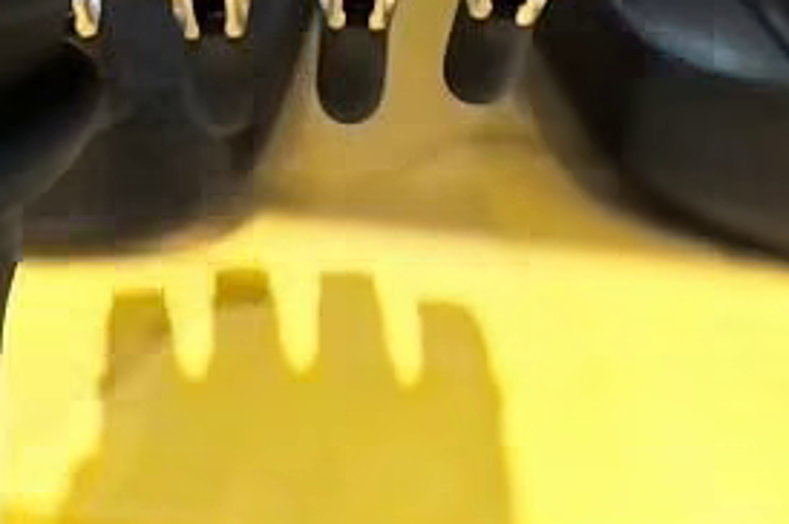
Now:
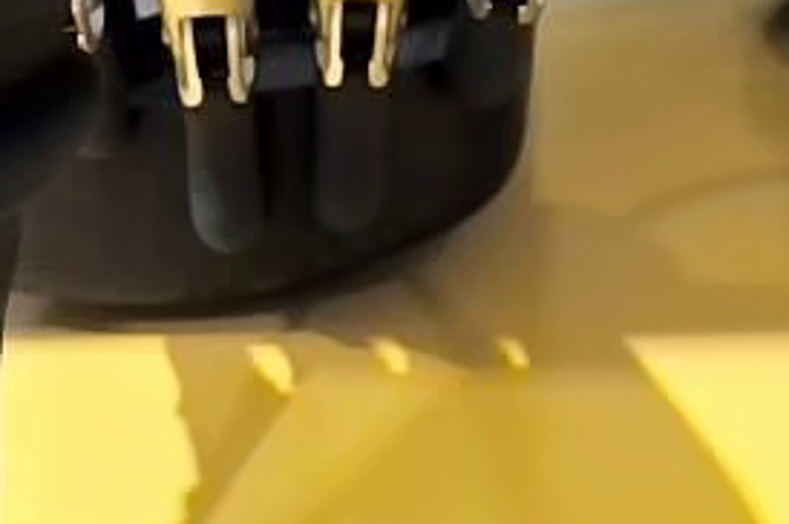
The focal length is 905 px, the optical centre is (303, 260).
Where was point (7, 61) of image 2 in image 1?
on the gripper
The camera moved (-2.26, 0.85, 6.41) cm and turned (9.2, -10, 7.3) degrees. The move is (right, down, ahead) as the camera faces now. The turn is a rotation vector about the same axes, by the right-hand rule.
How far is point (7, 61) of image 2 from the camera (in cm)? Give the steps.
In image 1: it moves with the camera, so can't triangulate
Depth ~ 5.7 cm
